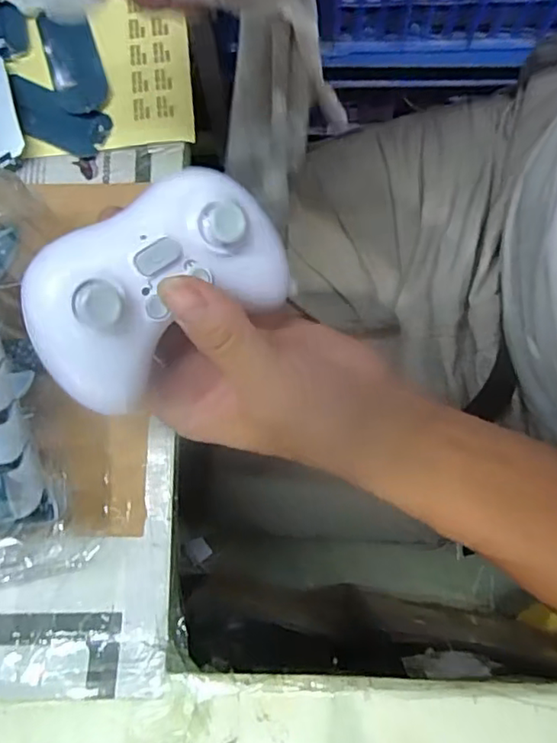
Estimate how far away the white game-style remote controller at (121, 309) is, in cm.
24.2
